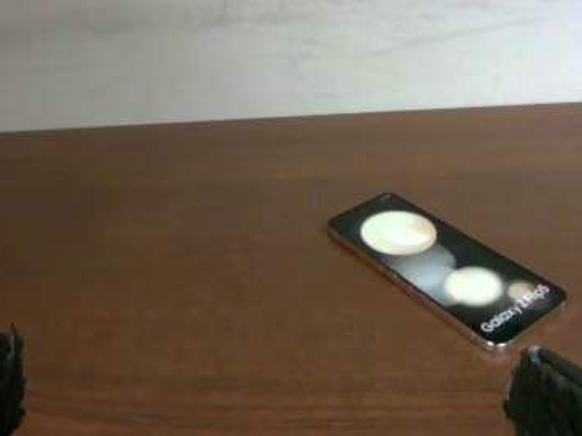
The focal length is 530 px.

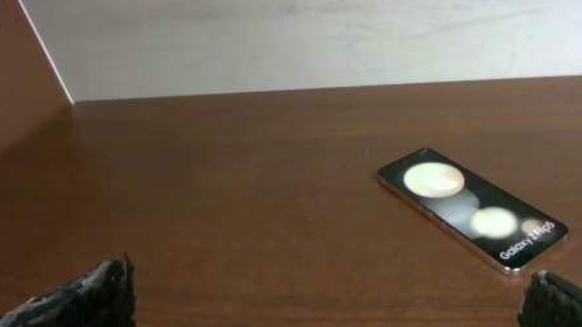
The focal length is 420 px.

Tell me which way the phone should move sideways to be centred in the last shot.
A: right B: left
B
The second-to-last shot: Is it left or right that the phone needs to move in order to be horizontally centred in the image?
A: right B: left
B
